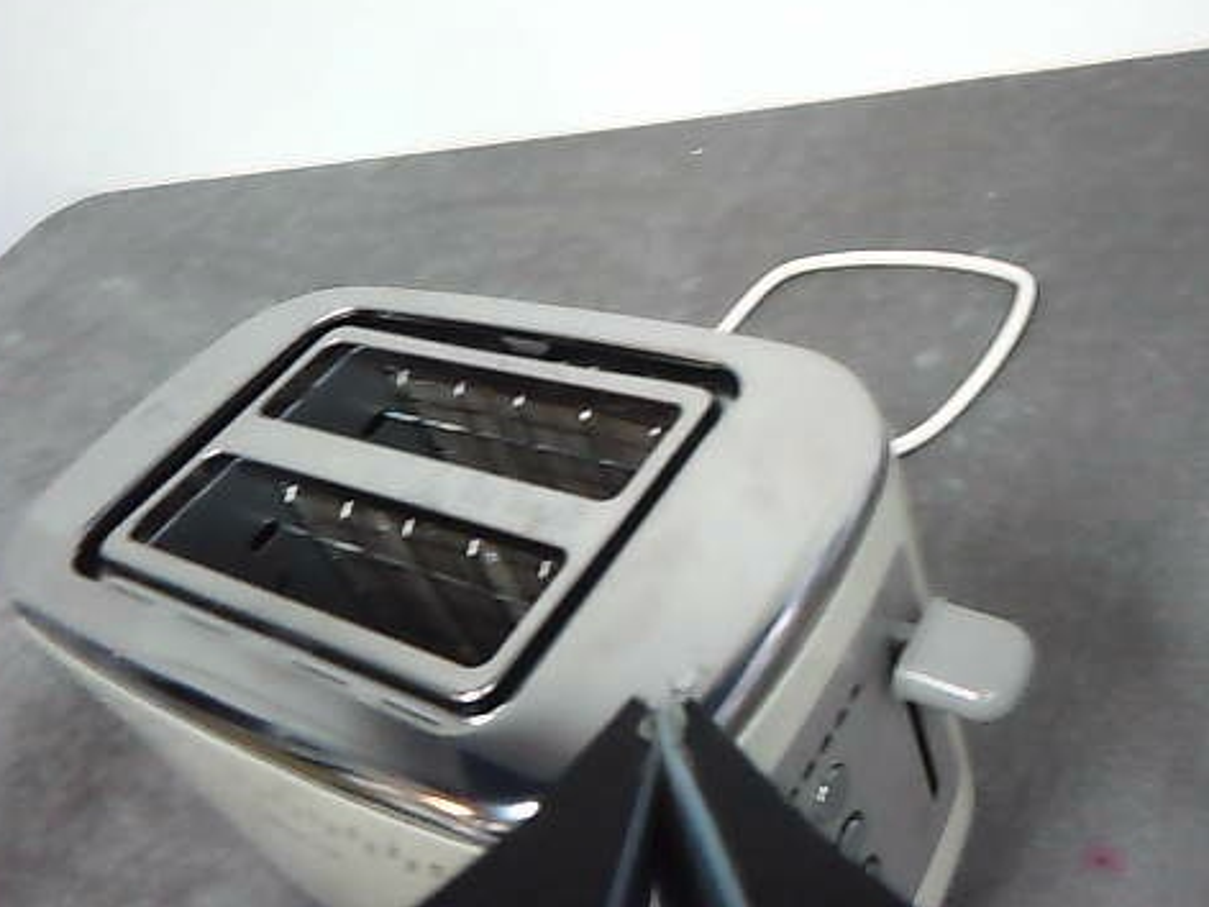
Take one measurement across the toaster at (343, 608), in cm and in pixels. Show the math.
Real size ≈ 24.5 cm
Edges: (22, 618), (931, 592)
Size in the image = √((931 - 22)² + (618 - 592)²) = 909 px
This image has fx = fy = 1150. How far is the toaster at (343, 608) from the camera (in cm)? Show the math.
Depth = focal length × real size / size in the image = 1150 × 24.5 / 909 = 31.0 cm
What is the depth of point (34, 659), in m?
0.60
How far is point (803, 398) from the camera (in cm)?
28.4
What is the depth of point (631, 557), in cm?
26.0
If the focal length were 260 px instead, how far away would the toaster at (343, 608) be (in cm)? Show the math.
Depth = focal length × real size / size in the image = 260 × 24.5 / 909 = 7.0 cm
